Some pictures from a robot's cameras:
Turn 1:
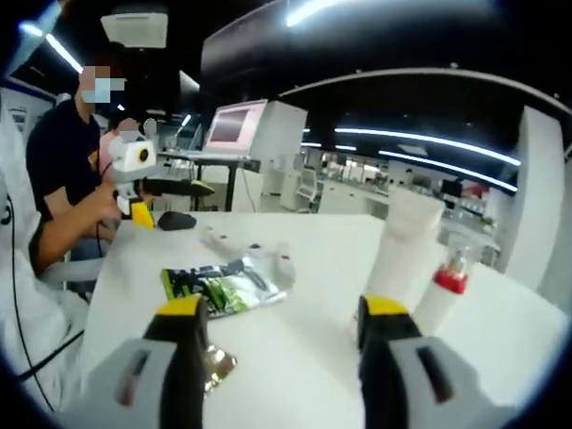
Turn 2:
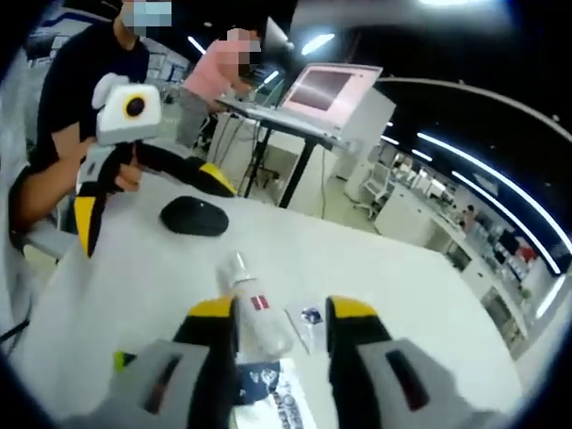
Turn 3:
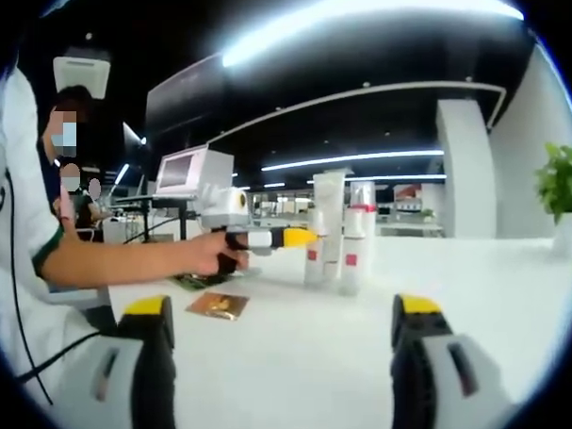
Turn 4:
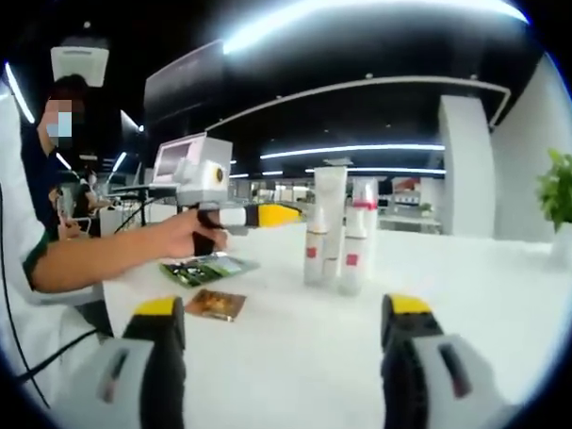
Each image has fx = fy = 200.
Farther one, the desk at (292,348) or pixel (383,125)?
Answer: Pixel (383,125).
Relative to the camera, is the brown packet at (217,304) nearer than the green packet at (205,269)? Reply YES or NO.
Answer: YES.
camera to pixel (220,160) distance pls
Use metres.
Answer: 4.851 m.
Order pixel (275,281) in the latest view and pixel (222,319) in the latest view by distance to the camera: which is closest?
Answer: Pixel (222,319) in the latest view.
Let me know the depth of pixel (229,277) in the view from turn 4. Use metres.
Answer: 0.296 m.
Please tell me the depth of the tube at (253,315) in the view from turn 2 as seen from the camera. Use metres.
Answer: 0.161 m.
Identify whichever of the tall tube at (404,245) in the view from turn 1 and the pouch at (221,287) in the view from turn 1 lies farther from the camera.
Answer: The pouch.
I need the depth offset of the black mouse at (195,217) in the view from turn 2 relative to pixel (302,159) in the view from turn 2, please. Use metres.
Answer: -0.436 m.
